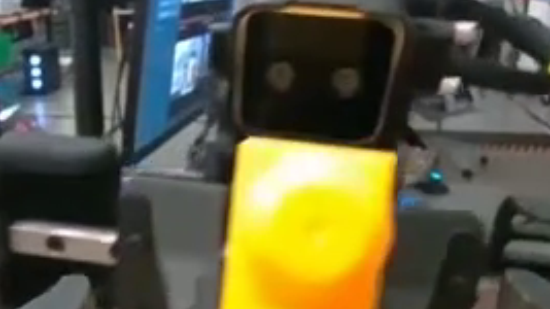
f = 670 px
Of the spot at pixel (283, 79) and the spot at pixel (192, 40), the one with the larger depth is the spot at pixel (192, 40).
Looking through the camera, the spot at pixel (371, 289) is about 13 cm away.
A straight line from the spot at pixel (365, 204) to the spot at pixel (192, 40) would be 100 cm long.
